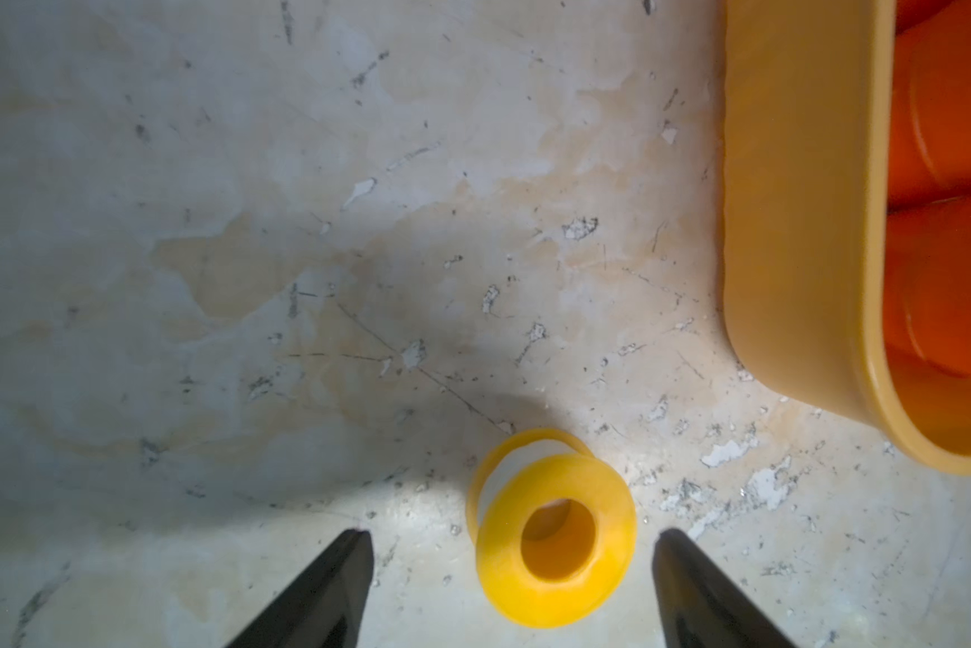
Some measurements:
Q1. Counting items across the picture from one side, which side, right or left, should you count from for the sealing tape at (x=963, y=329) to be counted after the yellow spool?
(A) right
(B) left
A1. (B)

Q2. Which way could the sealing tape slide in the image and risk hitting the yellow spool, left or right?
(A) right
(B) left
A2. (B)

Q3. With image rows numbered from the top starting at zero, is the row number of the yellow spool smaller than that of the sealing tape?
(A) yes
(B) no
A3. (B)

